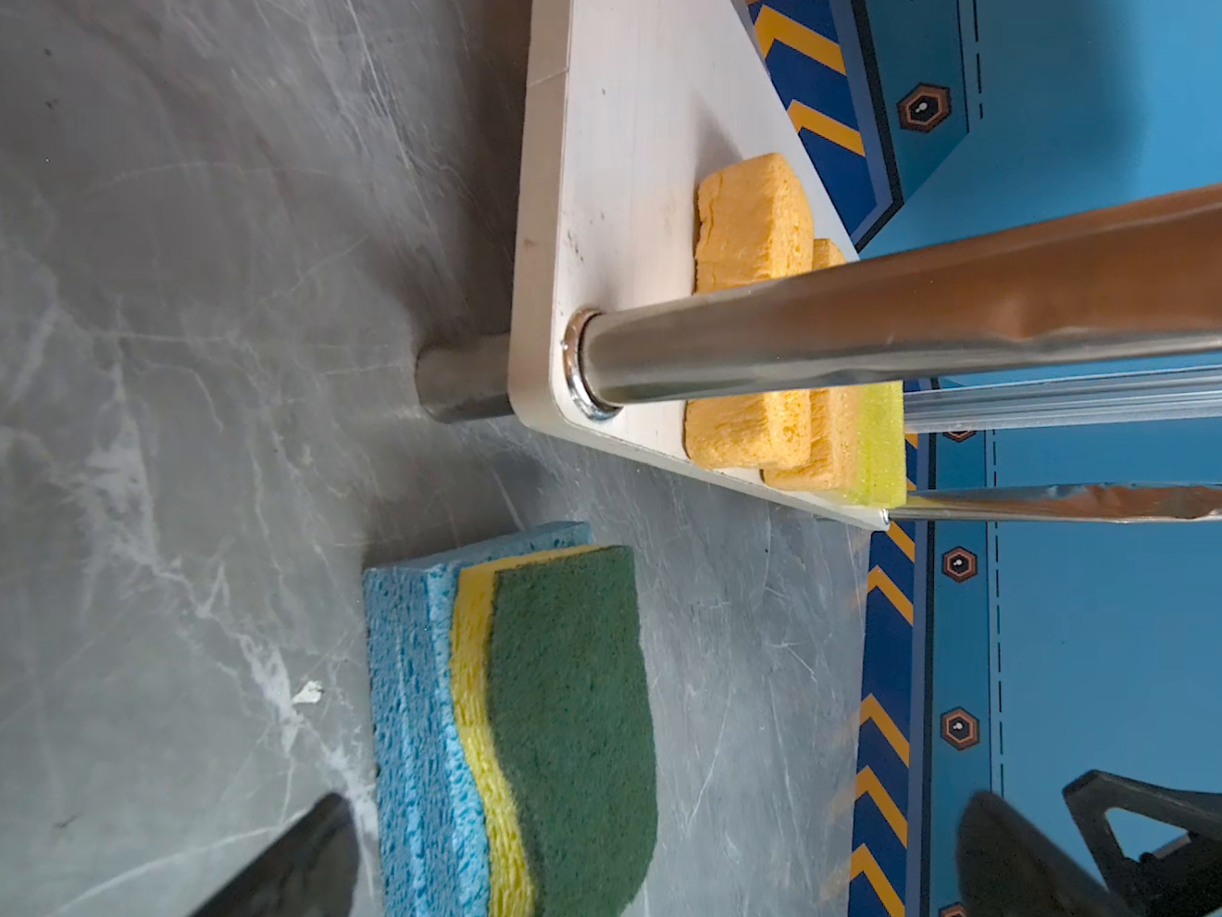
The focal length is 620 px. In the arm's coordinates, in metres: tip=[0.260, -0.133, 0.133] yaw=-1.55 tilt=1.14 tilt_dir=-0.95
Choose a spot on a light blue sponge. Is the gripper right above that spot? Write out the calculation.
Light blue sponge: pixel (433, 816)
Going straight down, the gripper lands at: (214, 719)
Offset right in the image ≈ 0.048 m
Offset up in the image ≈ -0.035 m
Image right, in the arm's axes = (cos(yaw), sin(yaw)) = (cos(-1.55), sin(-1.55)) = (0.021, -1.000)
Image up, in the arm's axes = (-sin(yaw), cos(yaw)) = (1.000, 0.021)
Move = offset right × image right + offset up × image up = 0.048 × (0.021, -1.000) + (-0.035) × (1.000, 0.021) = (-0.034, -0.049) m
Goal = tip + move = (0.260, -0.133) + (-0.034, -0.049) = (0.226, -0.182) m
Length of the move = √((-0.034)² + (-0.049)²) = 0.060 m
Lined up (within 0.02 m)? 0.060 ≥ 0.02, so no
